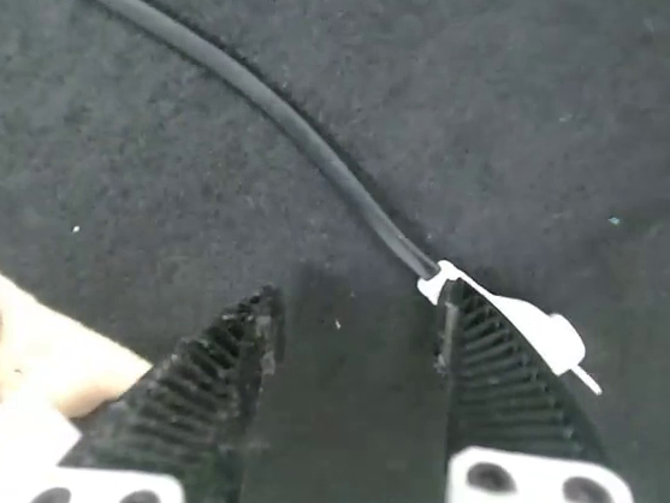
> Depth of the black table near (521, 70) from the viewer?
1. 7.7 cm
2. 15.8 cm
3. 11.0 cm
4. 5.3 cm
3.
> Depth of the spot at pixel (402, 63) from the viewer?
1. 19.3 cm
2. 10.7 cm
2.
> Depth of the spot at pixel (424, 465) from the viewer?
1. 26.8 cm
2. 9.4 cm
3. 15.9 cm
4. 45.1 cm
3.
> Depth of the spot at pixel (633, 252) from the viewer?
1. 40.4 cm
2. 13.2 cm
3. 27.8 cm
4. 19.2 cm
2.
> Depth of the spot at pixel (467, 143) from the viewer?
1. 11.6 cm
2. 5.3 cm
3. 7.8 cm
1.
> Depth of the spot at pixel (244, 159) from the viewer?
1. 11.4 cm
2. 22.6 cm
1.
